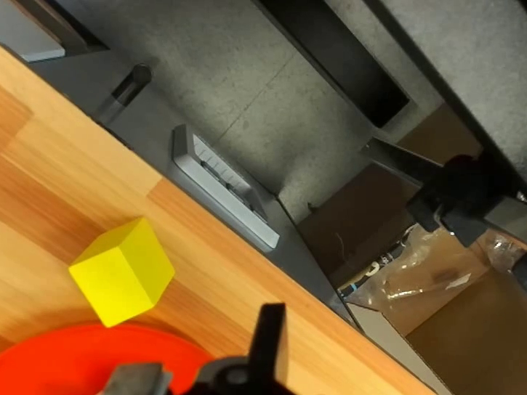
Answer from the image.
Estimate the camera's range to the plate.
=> About 327mm.
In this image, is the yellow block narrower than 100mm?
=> Yes.
